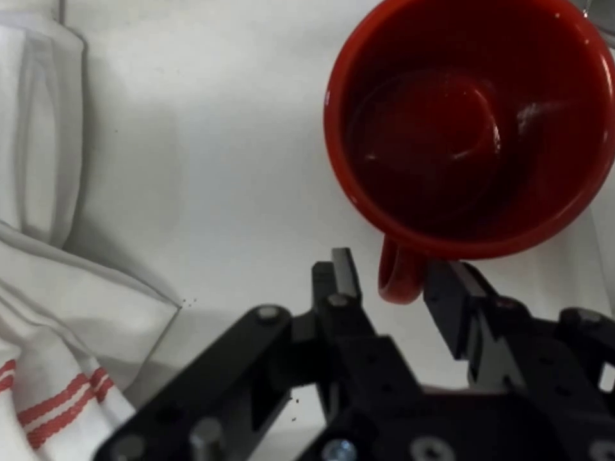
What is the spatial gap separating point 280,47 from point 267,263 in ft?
0.350

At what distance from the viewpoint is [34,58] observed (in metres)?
0.210

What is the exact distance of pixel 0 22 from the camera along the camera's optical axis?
8.27 inches

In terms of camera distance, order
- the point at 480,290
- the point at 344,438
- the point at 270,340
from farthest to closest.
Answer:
1. the point at 480,290
2. the point at 270,340
3. the point at 344,438

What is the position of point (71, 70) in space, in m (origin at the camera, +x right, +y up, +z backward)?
(-0.117, 0.080, -0.232)

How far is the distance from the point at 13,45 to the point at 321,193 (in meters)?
0.150

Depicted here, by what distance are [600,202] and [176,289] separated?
0.211 metres

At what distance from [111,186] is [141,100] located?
4.7 centimetres

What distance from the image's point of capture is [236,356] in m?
0.103

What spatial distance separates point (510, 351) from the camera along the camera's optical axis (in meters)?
0.102

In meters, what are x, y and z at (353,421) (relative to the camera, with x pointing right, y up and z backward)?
(0.009, -0.036, -0.089)

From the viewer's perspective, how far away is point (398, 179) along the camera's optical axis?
21.1 centimetres

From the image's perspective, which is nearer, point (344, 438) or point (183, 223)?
point (344, 438)

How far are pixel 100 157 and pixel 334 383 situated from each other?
0.624 ft

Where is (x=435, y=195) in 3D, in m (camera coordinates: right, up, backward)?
(0.057, 0.016, -0.211)

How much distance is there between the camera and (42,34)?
0.218m

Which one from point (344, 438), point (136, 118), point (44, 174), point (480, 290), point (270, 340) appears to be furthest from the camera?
point (136, 118)

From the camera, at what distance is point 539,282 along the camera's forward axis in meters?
0.219

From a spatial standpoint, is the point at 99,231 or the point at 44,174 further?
the point at 99,231

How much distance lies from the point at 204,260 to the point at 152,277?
0.029m

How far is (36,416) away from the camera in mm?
201

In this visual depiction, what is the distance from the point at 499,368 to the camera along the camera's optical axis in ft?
0.359

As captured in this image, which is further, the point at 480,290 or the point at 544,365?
the point at 480,290
